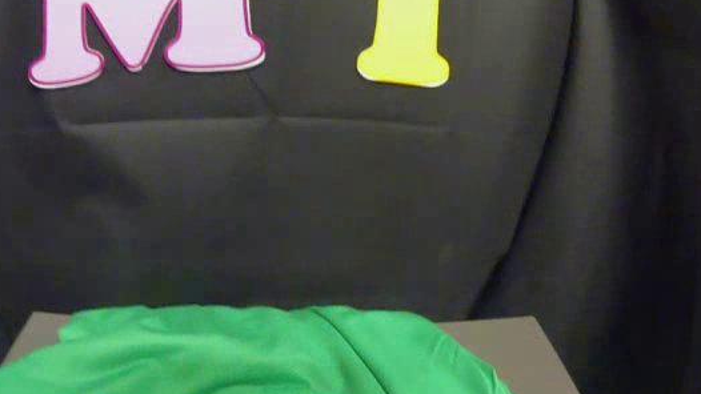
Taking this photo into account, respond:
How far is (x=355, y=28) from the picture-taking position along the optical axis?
64.2cm

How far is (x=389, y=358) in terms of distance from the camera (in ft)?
0.730

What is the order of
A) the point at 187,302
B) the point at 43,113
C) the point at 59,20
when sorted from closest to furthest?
1. the point at 59,20
2. the point at 43,113
3. the point at 187,302

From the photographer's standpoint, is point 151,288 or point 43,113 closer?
point 43,113

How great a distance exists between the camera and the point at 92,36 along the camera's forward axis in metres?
0.527

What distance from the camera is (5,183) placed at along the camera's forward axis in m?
0.561

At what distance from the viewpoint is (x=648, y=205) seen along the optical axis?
635 millimetres

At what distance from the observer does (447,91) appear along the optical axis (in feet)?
2.355

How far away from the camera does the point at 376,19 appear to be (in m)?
0.644

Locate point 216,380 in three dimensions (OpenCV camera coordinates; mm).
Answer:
(-65, 105, 192)

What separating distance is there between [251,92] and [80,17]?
30.1 cm

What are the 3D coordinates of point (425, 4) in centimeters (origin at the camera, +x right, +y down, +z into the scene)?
(13.5, -36.5, 65.1)

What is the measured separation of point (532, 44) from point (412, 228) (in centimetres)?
45.6

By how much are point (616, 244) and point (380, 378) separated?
676 millimetres

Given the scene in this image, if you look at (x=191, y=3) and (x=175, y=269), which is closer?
(x=191, y=3)

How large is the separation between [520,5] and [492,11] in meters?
0.061

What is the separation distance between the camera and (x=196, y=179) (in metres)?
0.667
